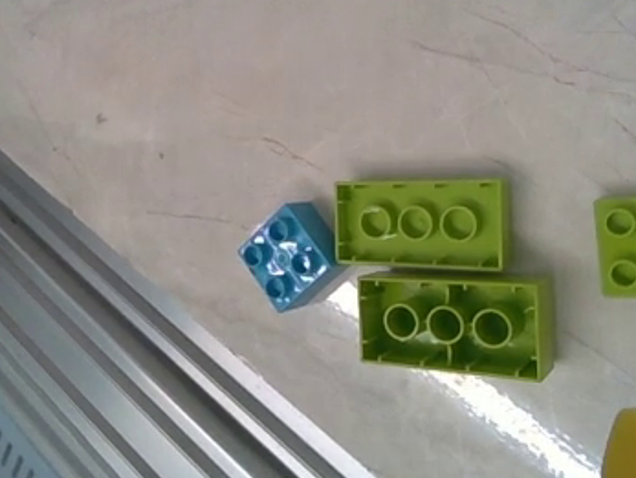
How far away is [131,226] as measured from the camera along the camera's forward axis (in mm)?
353

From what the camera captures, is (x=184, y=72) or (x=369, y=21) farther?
(x=184, y=72)

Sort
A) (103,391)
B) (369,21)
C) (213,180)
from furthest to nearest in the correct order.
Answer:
(103,391) > (213,180) > (369,21)

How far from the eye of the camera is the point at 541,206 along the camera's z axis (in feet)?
0.84

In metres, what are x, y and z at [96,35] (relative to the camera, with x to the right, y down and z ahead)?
(-0.114, -0.105, 0.355)

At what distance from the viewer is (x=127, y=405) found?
36.4 cm

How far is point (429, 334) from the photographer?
0.27 m

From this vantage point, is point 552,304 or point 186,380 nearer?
point 552,304

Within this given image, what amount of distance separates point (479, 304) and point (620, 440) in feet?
0.53

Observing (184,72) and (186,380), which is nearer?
(184,72)

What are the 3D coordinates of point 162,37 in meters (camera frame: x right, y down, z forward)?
(-0.075, -0.097, 0.335)

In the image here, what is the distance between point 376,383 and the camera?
29.4 cm

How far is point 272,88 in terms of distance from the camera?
30.6 centimetres

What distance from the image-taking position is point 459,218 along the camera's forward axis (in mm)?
263

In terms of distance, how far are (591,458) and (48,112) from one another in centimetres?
30.2

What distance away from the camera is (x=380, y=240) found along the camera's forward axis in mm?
278

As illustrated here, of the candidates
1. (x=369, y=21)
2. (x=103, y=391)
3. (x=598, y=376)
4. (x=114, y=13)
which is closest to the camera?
(x=598, y=376)

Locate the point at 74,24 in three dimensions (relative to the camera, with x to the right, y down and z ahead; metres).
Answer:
(-0.129, -0.113, 0.363)

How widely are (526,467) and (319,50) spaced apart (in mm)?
176

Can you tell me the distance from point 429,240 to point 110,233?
172 millimetres

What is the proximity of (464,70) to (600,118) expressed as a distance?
49 mm

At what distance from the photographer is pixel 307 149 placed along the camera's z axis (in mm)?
301

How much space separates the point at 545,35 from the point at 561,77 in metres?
0.02
